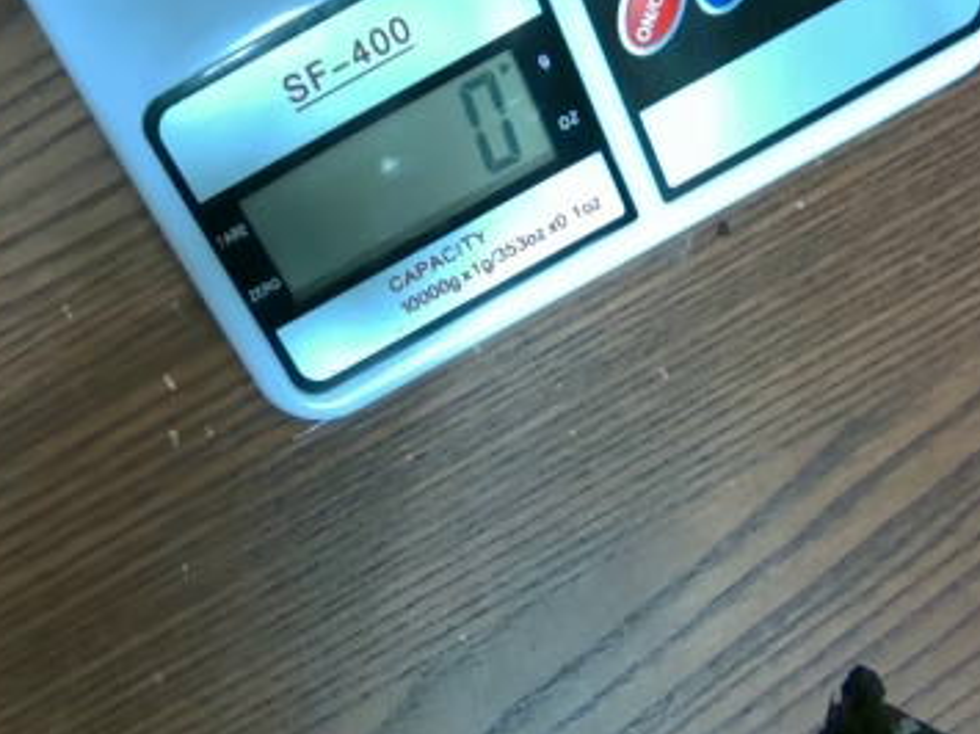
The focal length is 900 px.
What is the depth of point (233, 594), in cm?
18.3
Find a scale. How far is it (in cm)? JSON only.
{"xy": [432, 111], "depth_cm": 14.8}
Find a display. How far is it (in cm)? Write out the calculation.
Position in the image: (393, 180)
Edges: (269, 252), (533, 102)
Size in the image = sqrt((533 - 269)**2 + (252 - 102)**2) = 304 px
Actual size ~ 5.1 cm
Distance = focal length * actual size / size in the image = 900 * 5.1 / 304 = 15.1 cm
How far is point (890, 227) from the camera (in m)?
0.18
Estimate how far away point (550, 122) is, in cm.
15.2
